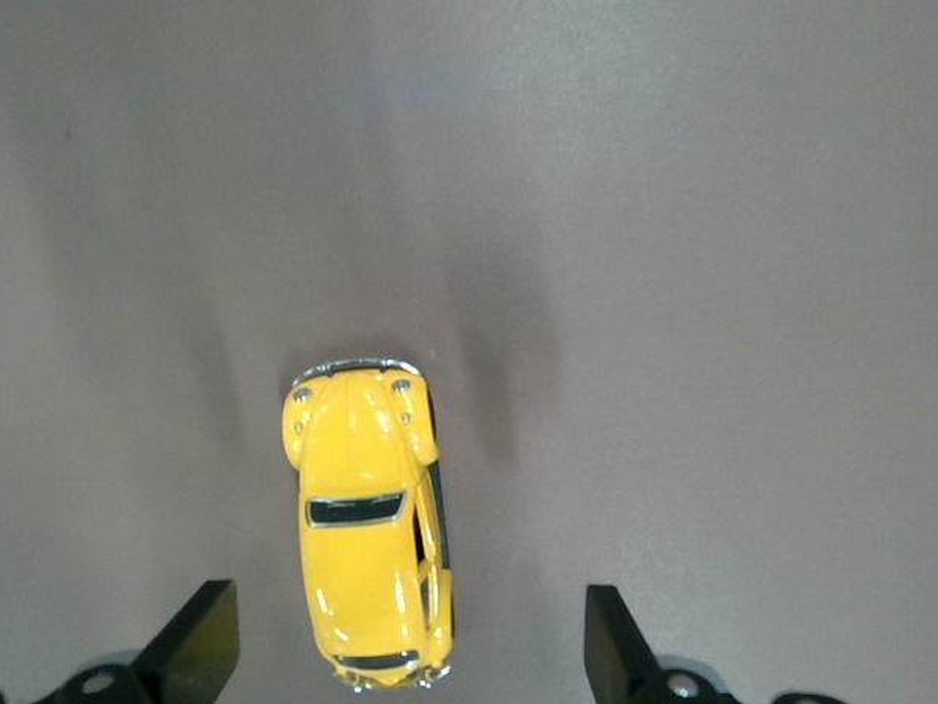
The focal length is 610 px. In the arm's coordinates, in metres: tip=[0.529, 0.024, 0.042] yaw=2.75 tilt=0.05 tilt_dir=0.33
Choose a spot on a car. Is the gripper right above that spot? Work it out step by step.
Car: at (368, 515)
Spot straight below the gripper: (421, 578)
Error right in the picture ≈ -0.014 m
Error up in the picture ≈ 0.019 m
Picture right, in the arm's axes = (cos(yaw), sin(yaw)) = (cos(2.75), sin(2.75)) = (-0.924, 0.382)
Picture up, in the arm's axes = (-sin(yaw), cos(yaw)) = (-0.382, -0.924)
Move = error right · picture right + error up · picture up = -0.014 · (-0.924, 0.382) + 0.019 · (-0.382, -0.924) = (0.006, -0.023) m
Target = tip + move = (0.529, 0.024) + (0.006, -0.023) = (0.535, 0.001) m
Length of the move = √(0.006² + (-0.023)²) = 0.024 m
Lined up (within 0.02 m)? 0.024 ≥ 0.02, so no
